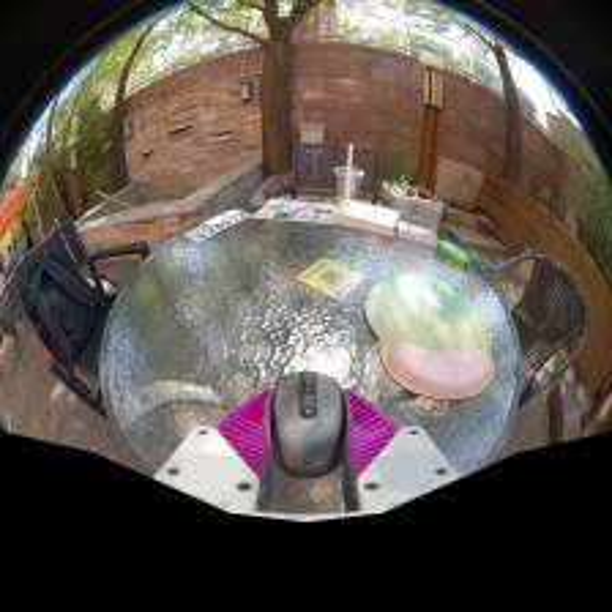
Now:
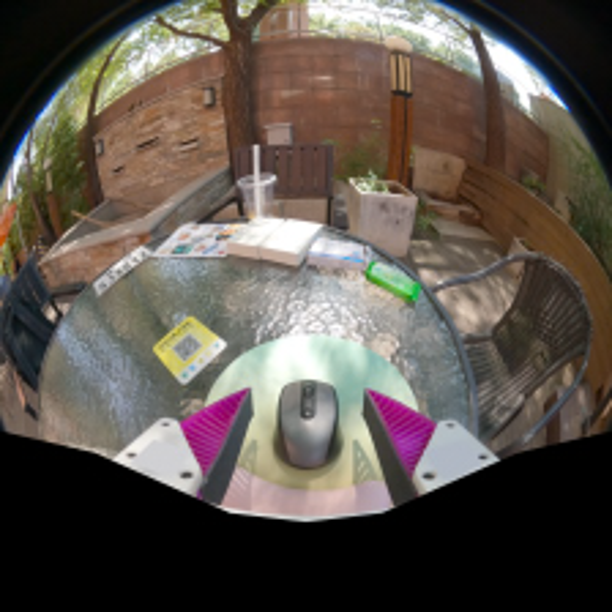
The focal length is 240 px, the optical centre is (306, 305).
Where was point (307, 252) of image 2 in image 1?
[397, 227]
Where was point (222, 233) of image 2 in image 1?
[317, 208]
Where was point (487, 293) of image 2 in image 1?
[500, 295]
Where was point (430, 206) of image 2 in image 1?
[450, 214]
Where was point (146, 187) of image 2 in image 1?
[175, 173]
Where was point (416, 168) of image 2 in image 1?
[439, 177]
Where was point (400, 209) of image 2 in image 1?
[428, 213]
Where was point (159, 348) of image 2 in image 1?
[304, 277]
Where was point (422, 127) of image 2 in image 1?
[445, 138]
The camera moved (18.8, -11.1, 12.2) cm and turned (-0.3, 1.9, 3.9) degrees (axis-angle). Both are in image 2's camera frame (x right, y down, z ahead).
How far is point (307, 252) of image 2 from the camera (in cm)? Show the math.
Match in image 1: (397, 227)
Lens distortion: too large to triangulate
Depth by eye ~ 43.4 cm
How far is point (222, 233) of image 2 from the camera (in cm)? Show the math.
Match in image 1: (317, 208)
Lens distortion: too large to triangulate
Depth by eye ~ 51.8 cm
